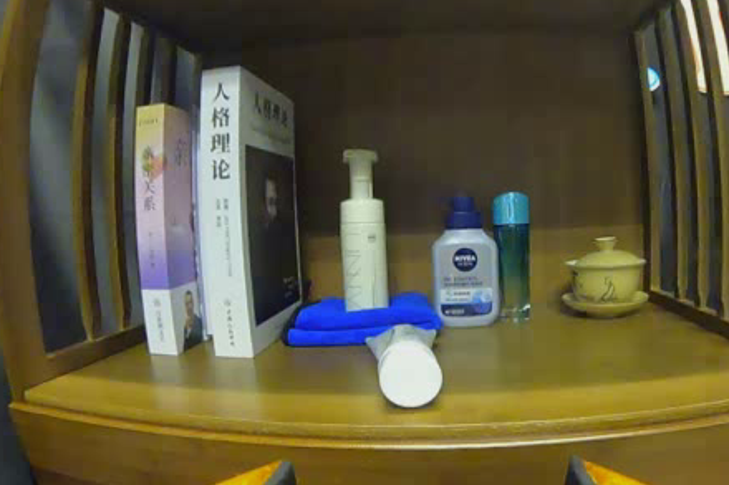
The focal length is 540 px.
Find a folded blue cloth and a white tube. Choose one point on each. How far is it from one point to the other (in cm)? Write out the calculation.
Folded blue cloth: at (362, 320), depth ≈ 46.1 cm
White tube: at (405, 368), depth ≈ 30.1 cm
Offset across the image ≈ 4.9 cm
Depth offset = 46.1 - 30.1 = 16.0 cm
Distance = sqrt(offset across the image^2 + depth offset^2) = sqrt(4.9^2 + 16.0^2) = 16.7 cm
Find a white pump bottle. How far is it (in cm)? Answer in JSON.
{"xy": [362, 232], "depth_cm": 51.5}
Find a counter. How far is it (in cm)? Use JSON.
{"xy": [592, 368], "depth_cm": 36.3}
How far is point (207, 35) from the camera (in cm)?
52.7
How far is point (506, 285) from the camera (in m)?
0.53
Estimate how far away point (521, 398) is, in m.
0.31
